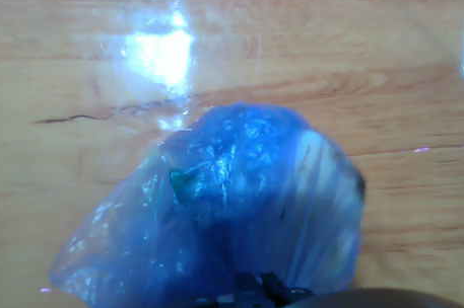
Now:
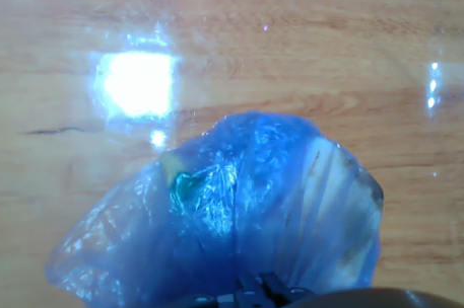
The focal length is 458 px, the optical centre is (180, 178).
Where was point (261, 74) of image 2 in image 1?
[280, 52]
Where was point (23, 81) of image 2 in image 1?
[30, 68]
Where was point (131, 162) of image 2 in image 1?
[143, 150]
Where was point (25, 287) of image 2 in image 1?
[41, 277]
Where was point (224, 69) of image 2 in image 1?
[240, 48]
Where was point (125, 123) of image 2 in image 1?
[136, 109]
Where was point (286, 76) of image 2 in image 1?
[307, 53]
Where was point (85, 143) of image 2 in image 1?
[96, 131]
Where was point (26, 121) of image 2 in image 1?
[35, 109]
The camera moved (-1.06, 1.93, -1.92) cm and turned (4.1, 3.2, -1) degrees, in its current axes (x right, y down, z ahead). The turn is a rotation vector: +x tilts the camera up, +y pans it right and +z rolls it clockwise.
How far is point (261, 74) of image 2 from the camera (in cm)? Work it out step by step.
Match in image 1: (280, 52)
Lens distortion: small
With the camera's turn undone = (280, 52) rotated by (-4.1, -3.2, 1) degrees = (254, 89)
Disparity in y = 89 − 74 = 15 px
Pixels from centre = 89 − 178 = -89 px
Depth = (focal length × move down − pixels from centre × move ahead) / disparity = (458 × 1.93 − (-89) × (-1.92)) / 15 = (883.94 − 170.88) / 15 = 713.06 / 15 = 47.5 cm
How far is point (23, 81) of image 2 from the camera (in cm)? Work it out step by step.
Match in image 1: (30, 68)
Lens distortion: small
With the camera's turn undone = (30, 68) rotated by (-4.1, -3.2, 1) degrees = (5, 97)
Disparity in x = 5 − 23 = -18 px
Pixels from centre = 5 − 180 = -175 px
Depth = (focal length × move right − pixels from centre × move ahead) / disparity = (458 × (-1.06) − (-175) × (-1.92)) / (-18) = (-485.48 − 336) / (-18) = -821.48 / (-18) = 45.6 cm
